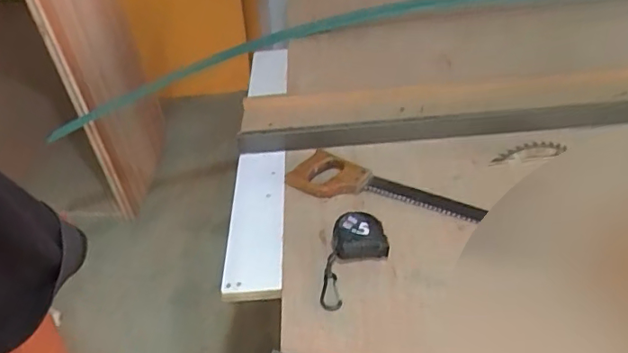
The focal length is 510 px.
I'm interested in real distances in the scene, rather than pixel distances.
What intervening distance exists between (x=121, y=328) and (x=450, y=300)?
1.449 meters

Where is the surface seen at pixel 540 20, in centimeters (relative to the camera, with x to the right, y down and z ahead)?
(47.2, -32.6, 107.2)

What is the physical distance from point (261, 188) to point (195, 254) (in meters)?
1.200

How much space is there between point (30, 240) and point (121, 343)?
1.603 metres

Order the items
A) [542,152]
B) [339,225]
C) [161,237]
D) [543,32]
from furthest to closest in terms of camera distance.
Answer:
[161,237] > [543,32] > [542,152] > [339,225]

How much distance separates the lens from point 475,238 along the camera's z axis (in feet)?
2.421

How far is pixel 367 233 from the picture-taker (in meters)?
0.709

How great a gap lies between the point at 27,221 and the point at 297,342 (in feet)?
1.313

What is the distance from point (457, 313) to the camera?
0.634 meters

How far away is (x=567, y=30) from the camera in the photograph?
108.8 cm

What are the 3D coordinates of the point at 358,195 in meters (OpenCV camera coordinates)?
(0.070, 0.031, 0.811)

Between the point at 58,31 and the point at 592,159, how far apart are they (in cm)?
155.9

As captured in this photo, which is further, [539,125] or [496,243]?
[539,125]

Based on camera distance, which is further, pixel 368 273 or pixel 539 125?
pixel 539 125

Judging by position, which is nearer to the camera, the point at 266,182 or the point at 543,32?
the point at 266,182

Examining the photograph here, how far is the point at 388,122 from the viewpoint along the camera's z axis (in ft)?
2.778

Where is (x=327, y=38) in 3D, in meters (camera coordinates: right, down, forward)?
(0.032, -0.342, 1.274)

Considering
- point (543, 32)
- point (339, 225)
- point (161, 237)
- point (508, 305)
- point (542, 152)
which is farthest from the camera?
point (161, 237)

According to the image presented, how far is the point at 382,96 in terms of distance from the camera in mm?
927

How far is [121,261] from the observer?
1.968 meters

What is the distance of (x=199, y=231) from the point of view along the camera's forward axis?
2010 mm

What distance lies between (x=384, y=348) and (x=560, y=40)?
0.840 metres

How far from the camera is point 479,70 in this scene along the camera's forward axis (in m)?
1.235
